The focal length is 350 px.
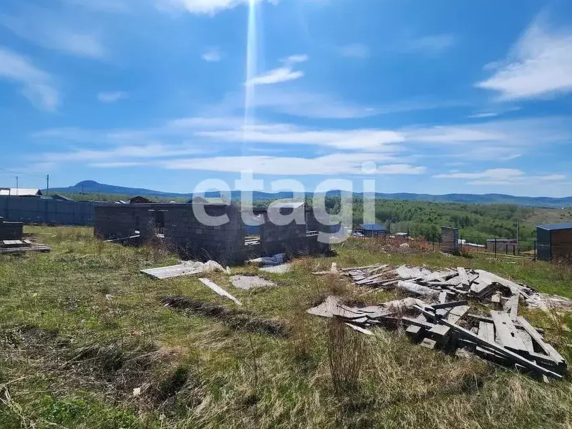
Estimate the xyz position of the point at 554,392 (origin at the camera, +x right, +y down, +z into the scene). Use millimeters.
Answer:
(2834, 1874, 3710)

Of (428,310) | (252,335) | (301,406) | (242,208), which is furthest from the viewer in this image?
(242,208)

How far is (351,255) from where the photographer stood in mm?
14691

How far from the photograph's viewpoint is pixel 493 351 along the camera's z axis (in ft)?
14.7

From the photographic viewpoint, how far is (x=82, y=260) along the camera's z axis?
9193 millimetres

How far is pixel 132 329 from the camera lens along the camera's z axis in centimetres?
453

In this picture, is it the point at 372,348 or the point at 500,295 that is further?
the point at 500,295

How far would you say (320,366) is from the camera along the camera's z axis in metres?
3.86

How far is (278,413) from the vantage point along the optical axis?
119 inches

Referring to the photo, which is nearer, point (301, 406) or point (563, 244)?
point (301, 406)

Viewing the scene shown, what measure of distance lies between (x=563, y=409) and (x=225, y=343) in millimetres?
3531

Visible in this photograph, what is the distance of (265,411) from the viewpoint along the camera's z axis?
10.1 feet

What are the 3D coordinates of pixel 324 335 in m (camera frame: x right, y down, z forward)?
(0.52, 1.65, 4.76)

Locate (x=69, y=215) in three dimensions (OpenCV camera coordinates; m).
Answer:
(-16.60, 0.08, 26.50)

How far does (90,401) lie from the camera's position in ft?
10.1

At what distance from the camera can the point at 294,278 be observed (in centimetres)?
876

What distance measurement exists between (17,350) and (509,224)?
9110cm

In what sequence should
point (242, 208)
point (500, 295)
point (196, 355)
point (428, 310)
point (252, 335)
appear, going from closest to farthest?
point (196, 355)
point (252, 335)
point (428, 310)
point (500, 295)
point (242, 208)

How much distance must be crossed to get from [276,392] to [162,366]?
1237 millimetres

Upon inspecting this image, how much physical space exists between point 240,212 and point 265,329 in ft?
19.9

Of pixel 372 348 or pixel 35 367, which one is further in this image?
pixel 372 348

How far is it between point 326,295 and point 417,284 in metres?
2.66

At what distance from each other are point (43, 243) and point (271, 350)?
12478 millimetres
